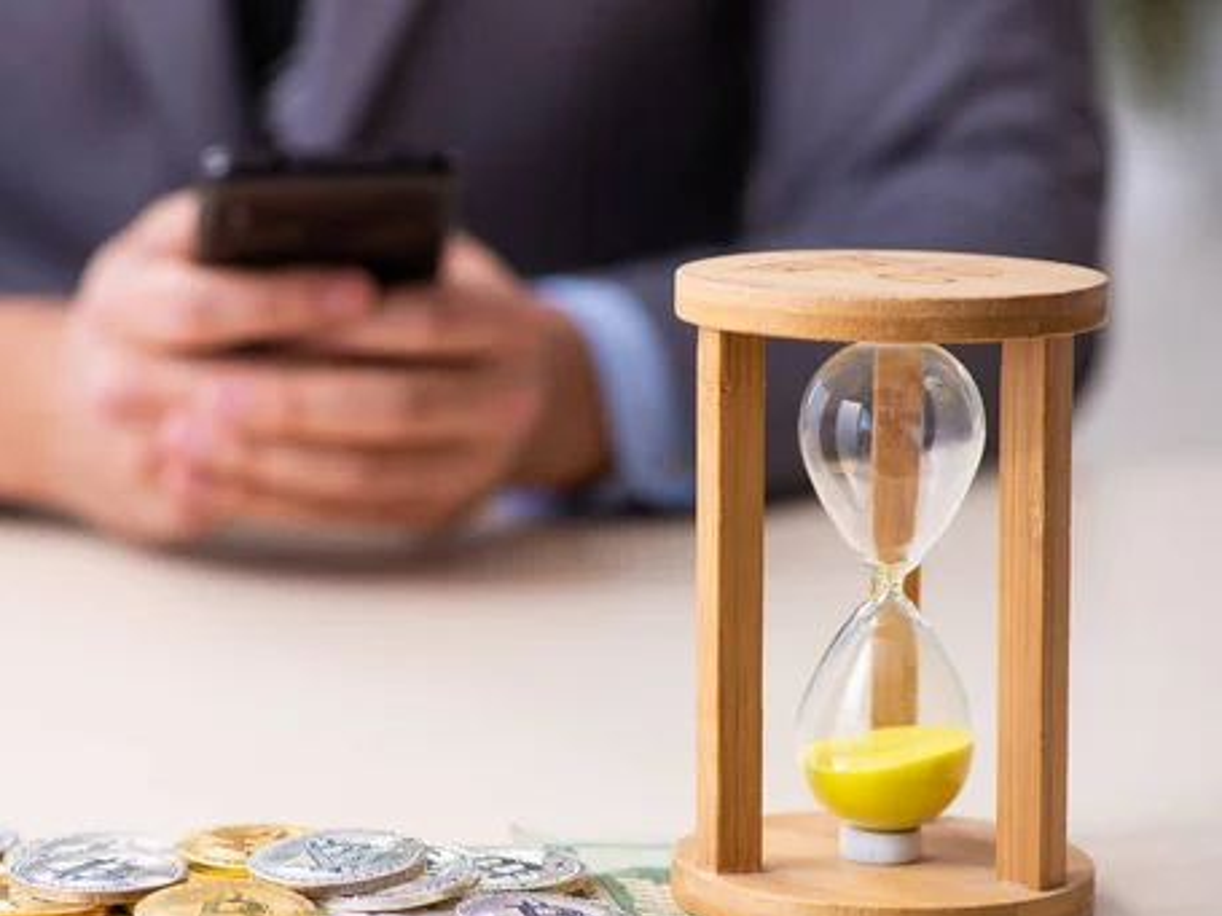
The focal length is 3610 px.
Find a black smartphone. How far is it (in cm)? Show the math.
Location: (326, 210)
Edges: (200, 205), (452, 216)
Apparent span = √((452 − 200)² + (216 − 205)²) = 252 px
True span ≈ 7.7 cm
Depth = focal length × true span / apparent span = 3610 × 7.7 / 252 = 110.3 cm
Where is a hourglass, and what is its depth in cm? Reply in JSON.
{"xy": [887, 643], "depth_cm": 81.1}
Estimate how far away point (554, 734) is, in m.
0.94
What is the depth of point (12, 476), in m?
1.24
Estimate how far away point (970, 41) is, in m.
1.39
